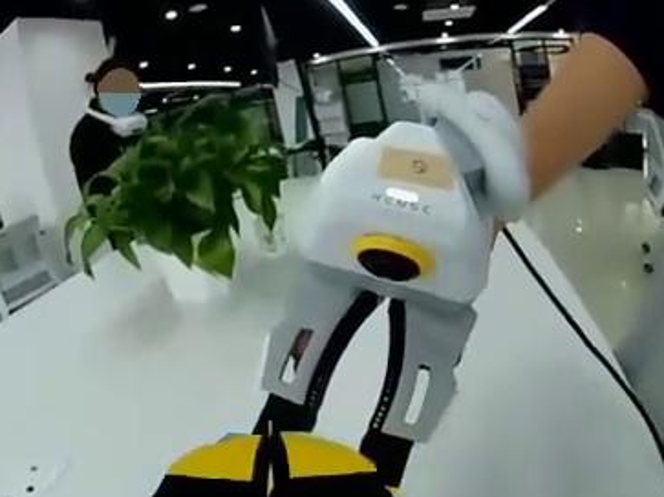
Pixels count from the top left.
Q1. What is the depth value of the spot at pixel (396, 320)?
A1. 171 millimetres.

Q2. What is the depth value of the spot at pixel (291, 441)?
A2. 102 millimetres.

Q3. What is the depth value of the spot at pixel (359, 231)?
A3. 126 millimetres.

